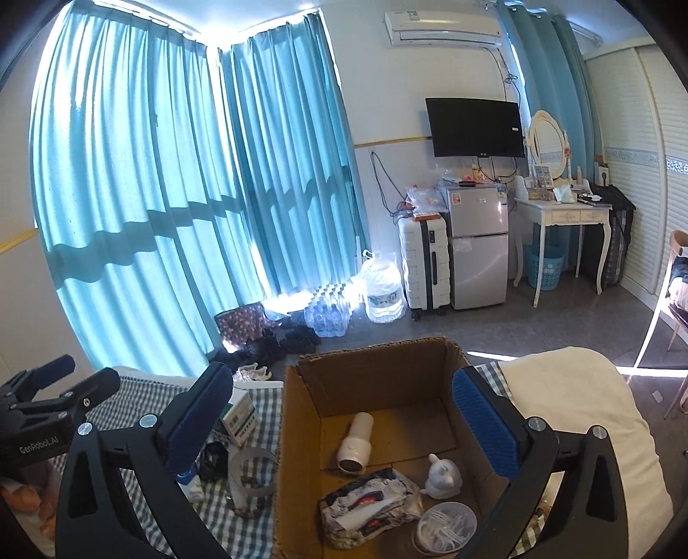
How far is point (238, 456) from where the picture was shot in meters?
0.35

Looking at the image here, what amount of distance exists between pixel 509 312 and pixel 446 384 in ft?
4.94

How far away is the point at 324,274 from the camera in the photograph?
87.08 inches

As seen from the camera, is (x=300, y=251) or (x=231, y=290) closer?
(x=231, y=290)

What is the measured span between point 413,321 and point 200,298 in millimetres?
1365

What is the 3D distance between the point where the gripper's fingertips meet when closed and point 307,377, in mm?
253

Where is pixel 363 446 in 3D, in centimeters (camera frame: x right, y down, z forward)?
(2.6, 21.3, 31.3)

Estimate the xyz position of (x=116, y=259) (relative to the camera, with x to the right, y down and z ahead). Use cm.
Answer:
(-98.7, -12.8, 83.4)

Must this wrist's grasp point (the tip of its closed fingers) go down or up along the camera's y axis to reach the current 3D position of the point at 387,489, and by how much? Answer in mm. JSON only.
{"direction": "down", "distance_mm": 193}

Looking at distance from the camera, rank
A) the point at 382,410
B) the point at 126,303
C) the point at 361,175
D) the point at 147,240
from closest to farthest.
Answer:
1. the point at 382,410
2. the point at 126,303
3. the point at 147,240
4. the point at 361,175

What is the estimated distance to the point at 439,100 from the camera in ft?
4.52

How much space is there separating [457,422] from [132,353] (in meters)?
1.25

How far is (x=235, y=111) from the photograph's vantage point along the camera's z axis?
5.432 ft

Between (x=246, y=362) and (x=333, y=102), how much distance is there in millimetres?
1886

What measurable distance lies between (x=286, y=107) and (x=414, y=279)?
1.60 meters

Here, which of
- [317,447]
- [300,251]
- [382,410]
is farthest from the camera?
[300,251]

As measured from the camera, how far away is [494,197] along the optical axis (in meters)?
1.35

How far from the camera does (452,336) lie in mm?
1484

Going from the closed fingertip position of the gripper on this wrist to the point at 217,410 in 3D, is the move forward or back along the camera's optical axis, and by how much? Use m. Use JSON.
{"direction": "back", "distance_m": 0.039}

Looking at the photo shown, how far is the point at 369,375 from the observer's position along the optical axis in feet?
1.19

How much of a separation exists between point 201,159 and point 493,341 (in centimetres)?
217.8

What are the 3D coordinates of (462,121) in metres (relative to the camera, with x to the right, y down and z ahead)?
(0.808, -1.145, 1.420)

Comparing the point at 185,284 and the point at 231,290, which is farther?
the point at 231,290

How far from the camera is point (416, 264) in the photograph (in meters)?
1.57

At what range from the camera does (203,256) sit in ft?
5.07

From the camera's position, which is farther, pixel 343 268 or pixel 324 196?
pixel 343 268

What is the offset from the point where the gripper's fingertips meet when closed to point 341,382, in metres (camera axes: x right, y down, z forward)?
(-0.005, 0.100, 0.240)
